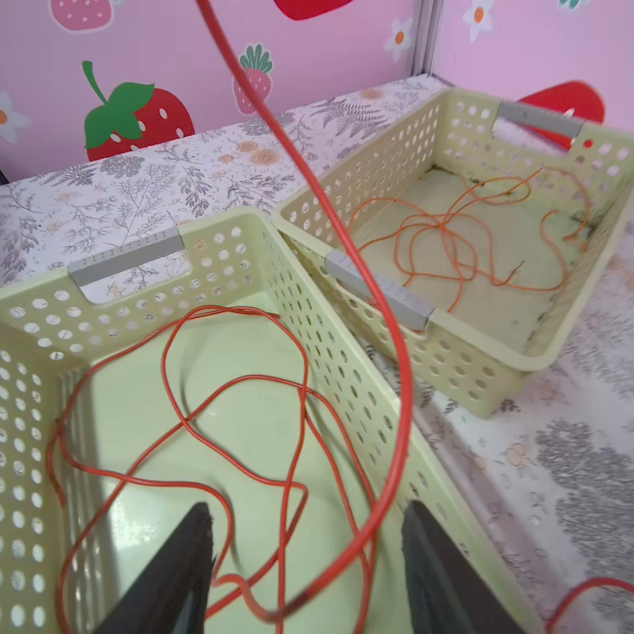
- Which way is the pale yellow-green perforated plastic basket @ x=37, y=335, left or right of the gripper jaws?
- Left.
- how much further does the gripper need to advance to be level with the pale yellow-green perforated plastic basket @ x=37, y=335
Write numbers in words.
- Seventeen centimetres.
